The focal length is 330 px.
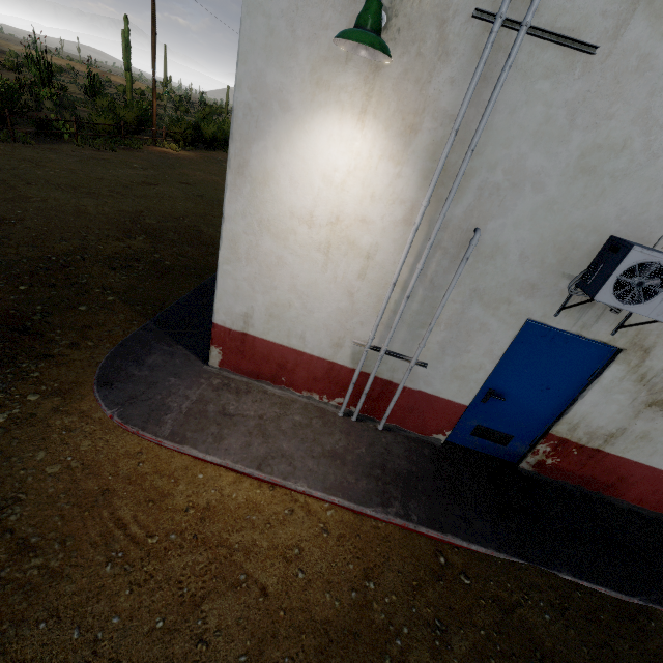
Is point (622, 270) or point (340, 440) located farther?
point (340, 440)

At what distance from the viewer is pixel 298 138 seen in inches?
128

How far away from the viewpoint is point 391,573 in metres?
3.27

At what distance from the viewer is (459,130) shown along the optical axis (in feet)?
9.81

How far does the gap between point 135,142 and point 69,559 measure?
63.7 ft

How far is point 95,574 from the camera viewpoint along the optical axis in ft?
8.64

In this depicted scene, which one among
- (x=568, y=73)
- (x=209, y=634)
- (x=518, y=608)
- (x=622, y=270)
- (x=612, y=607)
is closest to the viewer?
(x=209, y=634)

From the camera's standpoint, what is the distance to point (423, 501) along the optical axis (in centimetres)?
396

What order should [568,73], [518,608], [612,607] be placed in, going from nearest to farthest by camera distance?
[568,73] → [518,608] → [612,607]

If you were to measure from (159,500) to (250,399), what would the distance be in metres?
1.61

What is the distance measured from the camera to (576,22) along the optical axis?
2.54 m

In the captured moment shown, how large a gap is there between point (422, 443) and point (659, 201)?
368 cm

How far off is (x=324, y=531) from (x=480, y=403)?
2582mm

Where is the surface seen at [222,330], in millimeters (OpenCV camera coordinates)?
(-1498, -7, 4543)

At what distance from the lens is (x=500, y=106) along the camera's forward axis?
9.38 feet

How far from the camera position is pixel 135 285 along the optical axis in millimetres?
6188

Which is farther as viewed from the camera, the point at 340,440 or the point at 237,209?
the point at 340,440

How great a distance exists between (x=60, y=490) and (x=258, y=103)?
4074 mm

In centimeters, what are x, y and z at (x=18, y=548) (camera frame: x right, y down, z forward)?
(-249, 172, 263)

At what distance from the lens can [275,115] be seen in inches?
125

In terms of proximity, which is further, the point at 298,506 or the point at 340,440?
the point at 340,440

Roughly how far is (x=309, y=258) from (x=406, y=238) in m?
1.11

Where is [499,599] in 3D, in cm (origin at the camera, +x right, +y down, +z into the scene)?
(168, 267, 331)
